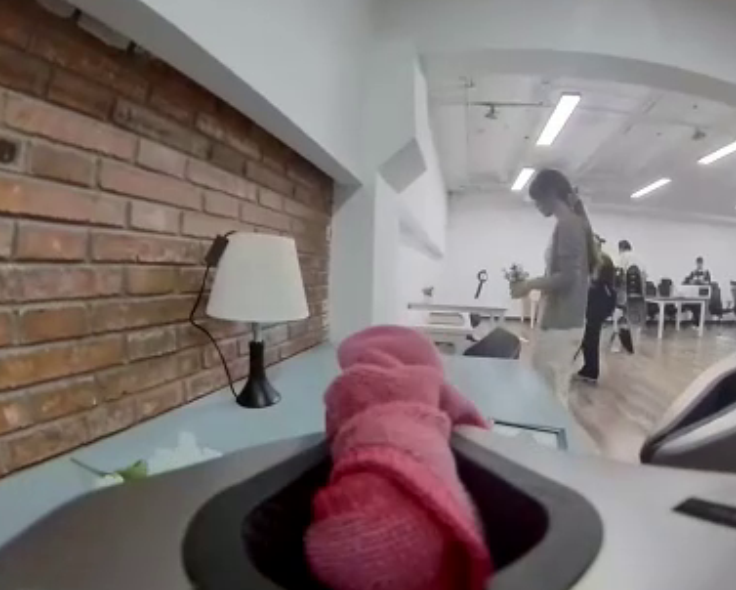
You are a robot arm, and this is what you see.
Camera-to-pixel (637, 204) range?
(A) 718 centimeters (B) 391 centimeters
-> (B)
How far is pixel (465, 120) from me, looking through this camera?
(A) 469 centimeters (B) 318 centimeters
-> (B)
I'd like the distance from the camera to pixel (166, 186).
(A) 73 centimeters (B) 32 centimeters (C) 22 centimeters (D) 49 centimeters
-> (D)
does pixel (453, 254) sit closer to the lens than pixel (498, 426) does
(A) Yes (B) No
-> (B)
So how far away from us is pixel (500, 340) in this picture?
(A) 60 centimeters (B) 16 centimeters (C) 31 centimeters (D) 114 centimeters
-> (D)
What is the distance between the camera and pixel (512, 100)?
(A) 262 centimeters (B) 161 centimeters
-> (A)
